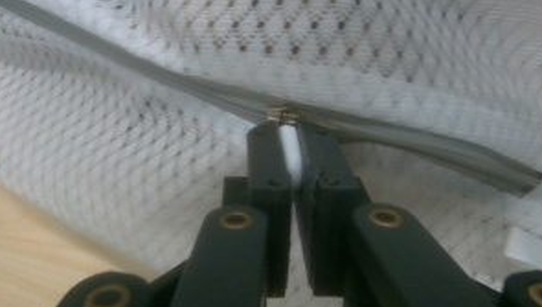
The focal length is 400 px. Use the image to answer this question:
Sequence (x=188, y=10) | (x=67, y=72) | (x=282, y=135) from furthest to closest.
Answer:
(x=67, y=72)
(x=188, y=10)
(x=282, y=135)

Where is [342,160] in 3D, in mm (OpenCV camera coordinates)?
(15, 1, 85)

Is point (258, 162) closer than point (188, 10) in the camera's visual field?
Yes

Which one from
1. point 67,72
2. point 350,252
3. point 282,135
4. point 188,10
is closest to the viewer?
point 350,252

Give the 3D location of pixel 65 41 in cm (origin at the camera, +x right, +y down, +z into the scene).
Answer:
(-7.5, -4.1, 13.8)

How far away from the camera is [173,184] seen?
0.438ft

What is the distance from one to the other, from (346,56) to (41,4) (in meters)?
0.103

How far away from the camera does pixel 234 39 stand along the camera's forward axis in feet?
0.390

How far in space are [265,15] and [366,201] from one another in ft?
0.214

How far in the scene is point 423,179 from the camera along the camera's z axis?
0.112 m

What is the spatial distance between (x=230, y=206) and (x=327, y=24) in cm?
6.5

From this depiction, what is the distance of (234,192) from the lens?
0.084 m

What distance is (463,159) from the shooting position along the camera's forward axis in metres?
0.101

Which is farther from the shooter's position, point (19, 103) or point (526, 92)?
point (19, 103)

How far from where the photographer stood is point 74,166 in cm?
14.8

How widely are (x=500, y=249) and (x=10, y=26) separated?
0.181 meters

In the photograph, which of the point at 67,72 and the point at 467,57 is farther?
the point at 67,72

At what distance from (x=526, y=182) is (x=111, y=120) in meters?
0.128

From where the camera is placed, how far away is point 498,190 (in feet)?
0.350

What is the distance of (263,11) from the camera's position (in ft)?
0.376

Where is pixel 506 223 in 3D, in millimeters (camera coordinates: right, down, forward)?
(60, 18, 106)

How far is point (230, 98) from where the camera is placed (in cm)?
11.8

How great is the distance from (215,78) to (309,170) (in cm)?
4.4
